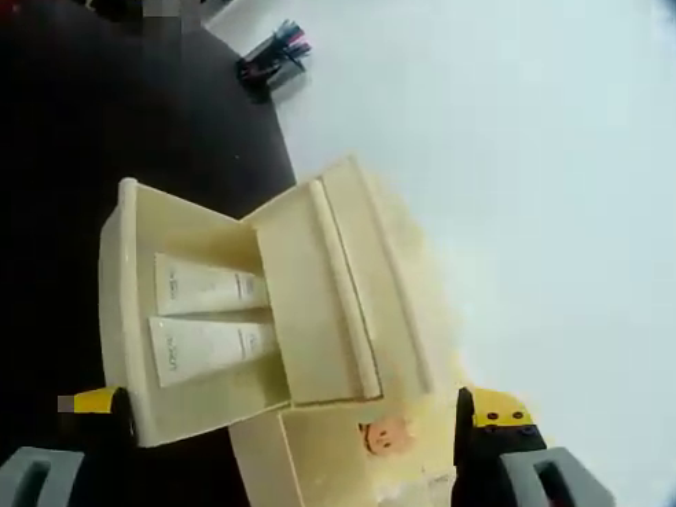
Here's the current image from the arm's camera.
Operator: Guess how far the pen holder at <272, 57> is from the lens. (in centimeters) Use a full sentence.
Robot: The distance from the camera to the pen holder at <272, 57> is 42.3 cm.
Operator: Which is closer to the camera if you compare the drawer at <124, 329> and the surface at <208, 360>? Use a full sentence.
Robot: Comparing the drawer at <124, 329> with the surface at <208, 360>, the nearer to the camera is the drawer at <124, 329>.
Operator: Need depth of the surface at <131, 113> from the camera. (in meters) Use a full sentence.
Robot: Relative to the camera, the surface at <131, 113> sits at a depth of 0.192 m.
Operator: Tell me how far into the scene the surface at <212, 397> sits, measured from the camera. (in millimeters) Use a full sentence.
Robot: Along the camera's viewing axis, the surface at <212, 397> is 120 mm out.
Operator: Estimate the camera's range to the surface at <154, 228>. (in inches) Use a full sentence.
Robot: In this image, the depth of the surface at <154, 228> is roughly 5.3 in.
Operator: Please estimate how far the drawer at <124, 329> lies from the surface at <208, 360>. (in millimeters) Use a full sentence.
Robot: From the drawer at <124, 329> to the surface at <208, 360> it is 50 mm.
